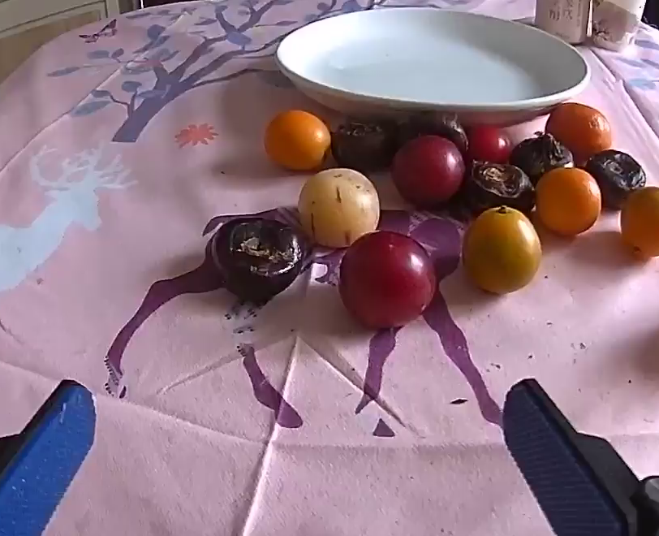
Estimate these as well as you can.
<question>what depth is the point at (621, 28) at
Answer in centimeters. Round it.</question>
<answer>About 44 centimeters.</answer>
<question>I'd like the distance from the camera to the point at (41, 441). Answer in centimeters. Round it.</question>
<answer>About 8 centimeters.</answer>
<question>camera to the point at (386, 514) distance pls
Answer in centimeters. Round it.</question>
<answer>About 15 centimeters.</answer>
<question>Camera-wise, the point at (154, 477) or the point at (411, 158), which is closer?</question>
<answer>The point at (154, 477).</answer>
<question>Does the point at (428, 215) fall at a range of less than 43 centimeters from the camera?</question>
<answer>Yes.</answer>
